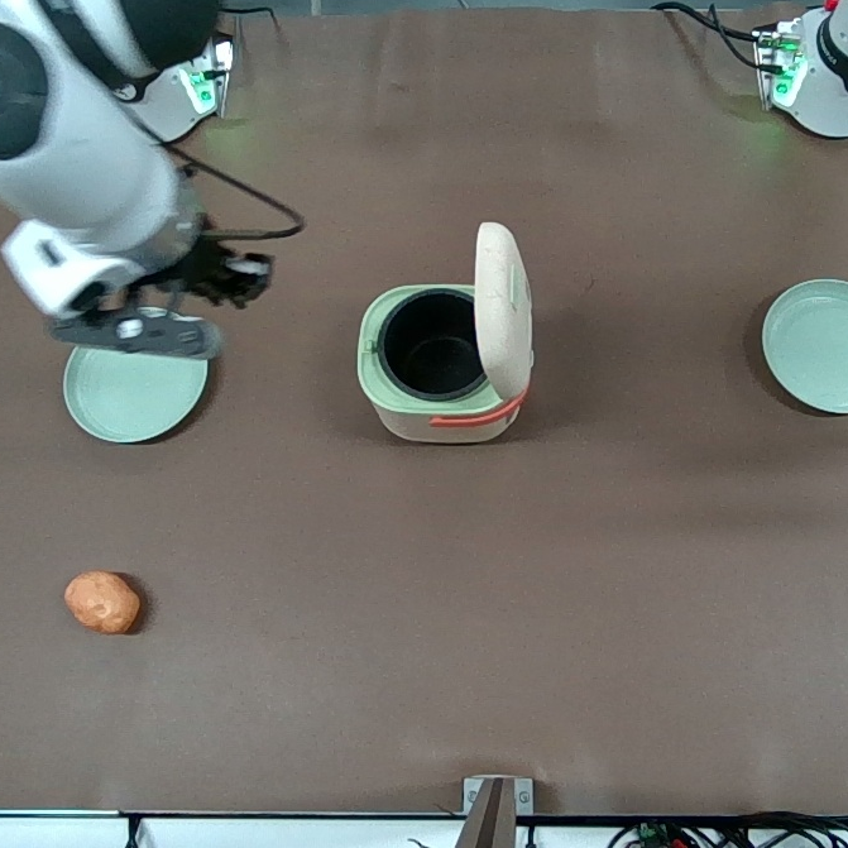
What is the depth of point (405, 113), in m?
1.30
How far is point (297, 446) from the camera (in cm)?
112.2
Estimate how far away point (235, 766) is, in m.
0.98
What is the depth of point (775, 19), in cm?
134.4
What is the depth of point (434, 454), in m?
1.11
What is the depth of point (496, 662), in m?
1.02
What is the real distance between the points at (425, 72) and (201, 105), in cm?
35.0
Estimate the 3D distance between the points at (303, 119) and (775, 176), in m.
0.73
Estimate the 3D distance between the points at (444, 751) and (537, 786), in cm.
11.5
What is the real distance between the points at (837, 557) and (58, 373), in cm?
106.4
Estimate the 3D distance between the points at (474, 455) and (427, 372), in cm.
13.1
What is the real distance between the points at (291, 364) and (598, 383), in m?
0.43
